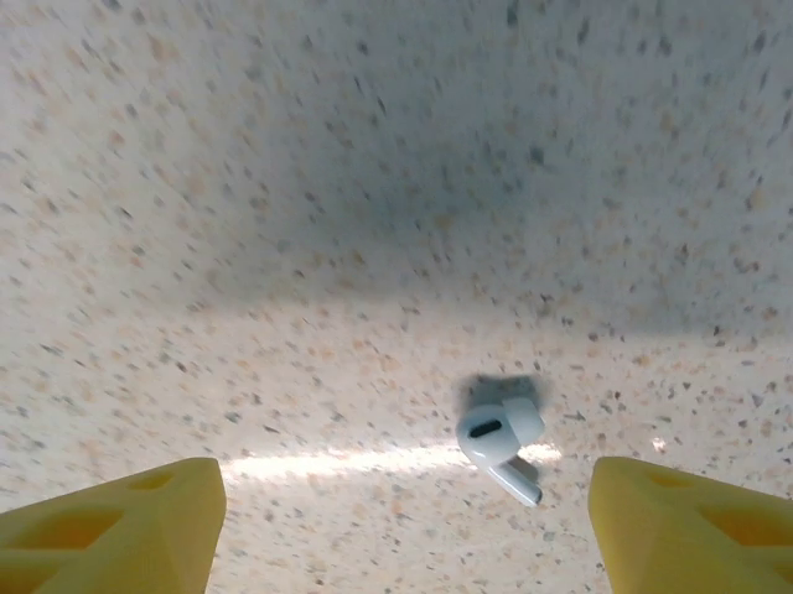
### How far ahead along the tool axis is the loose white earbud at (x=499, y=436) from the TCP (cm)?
2.3 centimetres forward.

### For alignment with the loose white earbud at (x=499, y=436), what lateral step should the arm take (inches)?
Roughly 0.9 inches right.

